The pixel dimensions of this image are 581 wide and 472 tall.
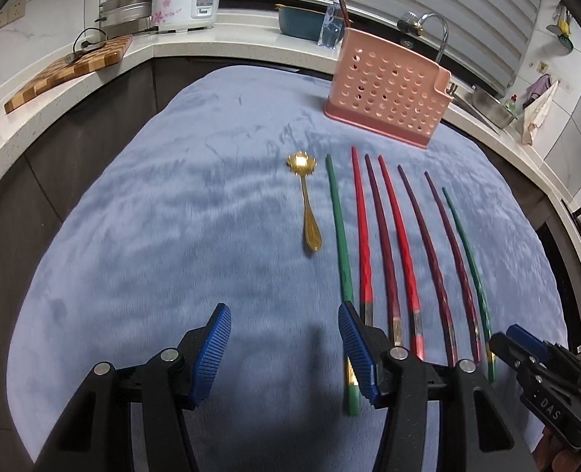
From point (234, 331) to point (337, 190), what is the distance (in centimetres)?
15.4

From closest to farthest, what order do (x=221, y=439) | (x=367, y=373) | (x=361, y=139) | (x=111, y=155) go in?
(x=367, y=373) < (x=221, y=439) < (x=361, y=139) < (x=111, y=155)

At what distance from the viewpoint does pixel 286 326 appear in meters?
0.140

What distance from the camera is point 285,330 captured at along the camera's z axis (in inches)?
5.44

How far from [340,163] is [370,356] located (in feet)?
0.708

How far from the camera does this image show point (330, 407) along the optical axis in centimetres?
11.5

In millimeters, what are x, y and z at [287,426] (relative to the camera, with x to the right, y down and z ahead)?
(-1, 104, 104)

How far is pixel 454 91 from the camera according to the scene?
2.618 ft

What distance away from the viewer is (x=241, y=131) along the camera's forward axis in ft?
0.846

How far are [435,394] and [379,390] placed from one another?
0.023m

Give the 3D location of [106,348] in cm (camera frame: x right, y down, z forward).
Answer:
(-10.9, 6.6, 10.3)

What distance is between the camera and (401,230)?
0.670ft

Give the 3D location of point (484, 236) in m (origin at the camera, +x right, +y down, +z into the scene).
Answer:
(0.243, -0.001, 0.236)

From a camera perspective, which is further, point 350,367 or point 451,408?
point 350,367

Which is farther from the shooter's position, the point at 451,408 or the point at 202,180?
the point at 202,180

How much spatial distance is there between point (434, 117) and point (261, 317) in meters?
0.379

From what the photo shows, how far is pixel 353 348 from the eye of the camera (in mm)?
92

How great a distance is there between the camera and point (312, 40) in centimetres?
62.0

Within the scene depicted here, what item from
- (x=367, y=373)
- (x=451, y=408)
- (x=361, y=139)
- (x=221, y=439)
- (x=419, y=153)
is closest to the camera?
(x=451, y=408)

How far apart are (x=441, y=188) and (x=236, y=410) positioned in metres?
0.321

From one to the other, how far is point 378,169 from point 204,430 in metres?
0.288

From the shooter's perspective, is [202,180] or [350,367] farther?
[202,180]

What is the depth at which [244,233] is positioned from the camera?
0.563ft
